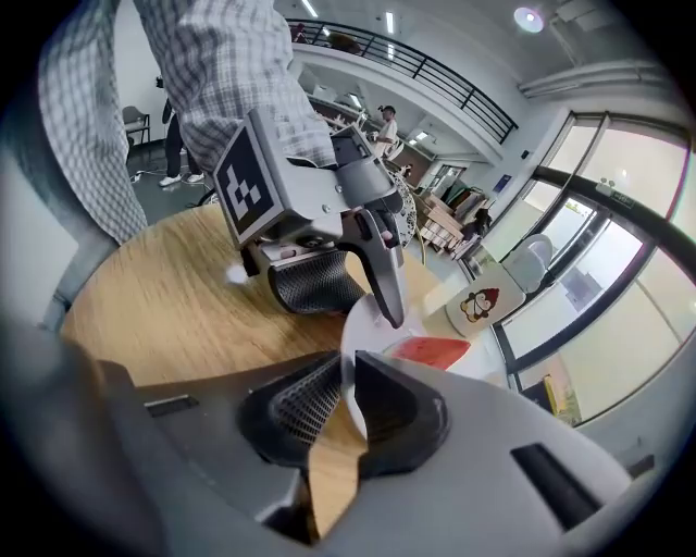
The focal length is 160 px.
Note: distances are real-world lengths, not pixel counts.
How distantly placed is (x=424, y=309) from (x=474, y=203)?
11.785 feet

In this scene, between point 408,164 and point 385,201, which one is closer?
point 385,201

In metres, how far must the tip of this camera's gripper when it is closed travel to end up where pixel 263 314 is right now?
0.070

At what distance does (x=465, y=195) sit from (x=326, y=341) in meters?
4.017

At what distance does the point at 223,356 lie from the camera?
92mm

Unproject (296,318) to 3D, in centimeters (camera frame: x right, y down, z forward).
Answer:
(-4.6, 4.0, 14.0)

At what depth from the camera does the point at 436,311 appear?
25.7cm

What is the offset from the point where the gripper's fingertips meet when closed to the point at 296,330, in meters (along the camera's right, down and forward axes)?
(-0.037, -0.005, 0.027)

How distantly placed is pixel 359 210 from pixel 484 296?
238 millimetres

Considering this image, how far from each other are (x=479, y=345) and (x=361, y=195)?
0.341 metres

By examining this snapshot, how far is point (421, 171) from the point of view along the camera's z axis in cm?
614.5

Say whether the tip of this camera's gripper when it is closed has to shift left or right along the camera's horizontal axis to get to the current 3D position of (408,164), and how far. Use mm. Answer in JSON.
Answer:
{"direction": "right", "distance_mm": 2615}

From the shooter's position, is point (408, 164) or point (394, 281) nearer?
point (394, 281)

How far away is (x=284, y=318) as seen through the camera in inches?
5.30

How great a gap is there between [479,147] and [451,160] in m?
2.554

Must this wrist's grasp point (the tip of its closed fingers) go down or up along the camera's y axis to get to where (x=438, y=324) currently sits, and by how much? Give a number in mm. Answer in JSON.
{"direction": "down", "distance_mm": 28}

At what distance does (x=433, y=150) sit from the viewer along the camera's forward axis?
5.359 metres

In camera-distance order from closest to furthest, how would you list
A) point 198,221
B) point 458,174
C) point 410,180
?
point 198,221
point 458,174
point 410,180

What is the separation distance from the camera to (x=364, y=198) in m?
0.117

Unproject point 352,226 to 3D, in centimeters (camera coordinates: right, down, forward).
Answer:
(0.4, -3.5, 12.0)

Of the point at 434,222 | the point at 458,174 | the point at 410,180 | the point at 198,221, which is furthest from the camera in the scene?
the point at 410,180

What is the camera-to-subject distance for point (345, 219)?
0.398ft

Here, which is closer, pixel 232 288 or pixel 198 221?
pixel 232 288

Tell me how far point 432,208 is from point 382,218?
2801mm

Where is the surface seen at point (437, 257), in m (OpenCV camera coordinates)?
(1.584, -0.289, 2.685)

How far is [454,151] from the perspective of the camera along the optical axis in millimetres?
4244

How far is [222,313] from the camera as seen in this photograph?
0.363ft
